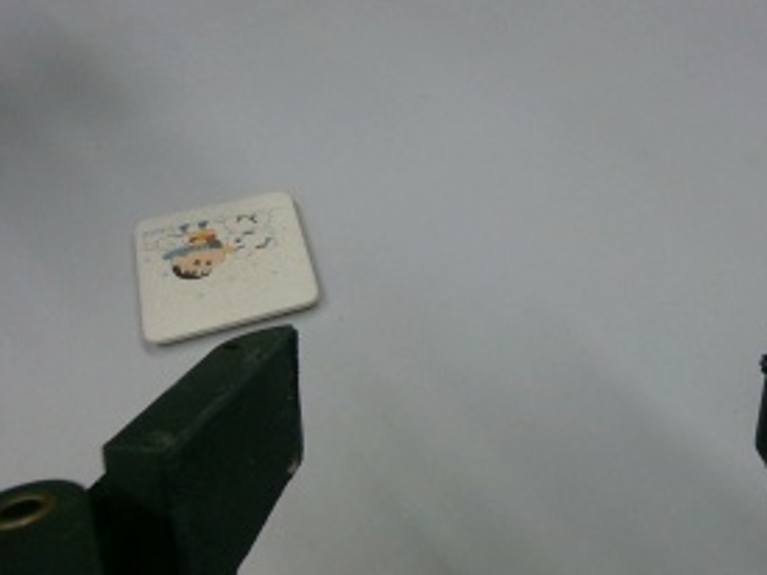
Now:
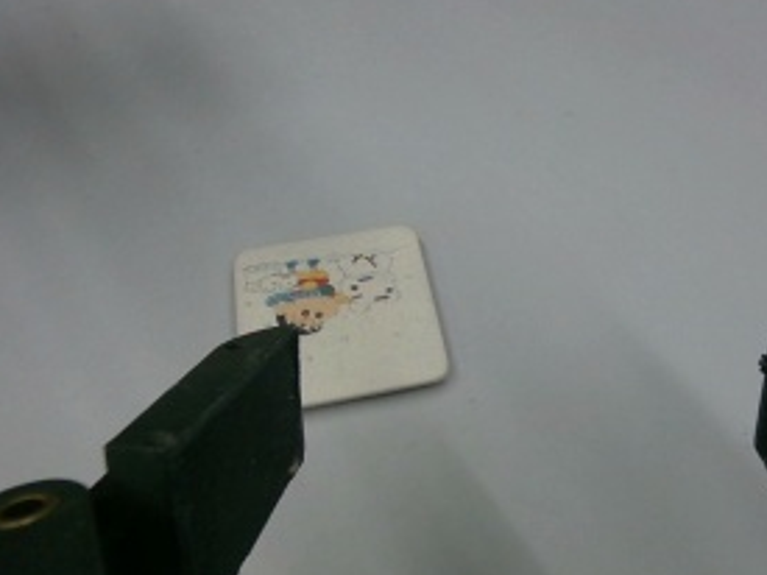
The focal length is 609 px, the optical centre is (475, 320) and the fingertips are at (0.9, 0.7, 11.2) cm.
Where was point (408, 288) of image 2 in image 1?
[284, 237]
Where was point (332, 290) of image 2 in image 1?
[219, 243]
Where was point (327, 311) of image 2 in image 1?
[215, 259]
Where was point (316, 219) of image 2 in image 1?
[205, 191]
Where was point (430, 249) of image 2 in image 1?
[304, 209]
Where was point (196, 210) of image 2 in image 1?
[99, 193]
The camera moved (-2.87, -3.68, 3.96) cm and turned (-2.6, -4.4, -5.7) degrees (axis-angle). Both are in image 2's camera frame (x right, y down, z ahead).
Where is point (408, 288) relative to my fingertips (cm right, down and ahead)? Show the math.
Match in image 1: (284, 237)
Lens distortion: small
With the camera's turn undone = (284, 237) rotated by (2.6, 4.4, 5.7) degrees = (343, 195)
Parallax in y = 195 - 288 = -93 px
Pixels from centre = 195 - 320 = -125 px
Depth = (focal length × move down - pixels from centre × move ahead) / parallax = (609 × (-3.68) - (-125) × 3.96) / (-93) = (-2241.12 - (-495)) / (-93) = -1746.12 / (-93) = 18.8 cm
Right of the camera = (x - centre x) × depth / focal length = (408 - 475) × 18.8 / 609 = -2.1 cm
Down from the camera = (y - centre y) × depth / focal length = (288 - 320) × 18.8 / 609 = -1.0 cm
Offset = (right, down, depth) - fingertips = (-2.1, -1.0, 18.8) - (0.9, 0.7, 11.2) = (-3.0, -1.7, 7.6) cm
Would the fingertips close on that exact spot? no
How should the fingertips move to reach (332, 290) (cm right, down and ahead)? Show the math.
Match in image 1: (219, 243)
Lens distortion: small
With the camera's turn undone = (219, 243) rotated by (2.6, 4.4, 5.7) degrees = (281, 195)
Parallax in y = 195 - 290 = -95 px
Pixels from centre = 195 - 320 = -125 px
Depth = (focal length × move down - pixels from centre × move ahead) / parallax = (609 × (-3.68) - (-125) × 3.96) / (-95) = (-2241.12 - (-495)) / (-95) = -1746.12 / (-95) = 18.4 cm
Right of the camera = (x - centre x) × depth / focal length = (332 - 475) × 18.4 / 609 = -4.3 cm
Down from the camera = (y - centre y) × depth / focal length = (290 - 320) × 18.4 / 609 = -0.9 cm
Offset = (right, down, depth) - fingertips = (-4.3, -0.9, 18.4) - (0.9, 0.7, 11.2) = (-5.2, -1.6, 7.2) cm
Would the fingertips close on that exact spot? no
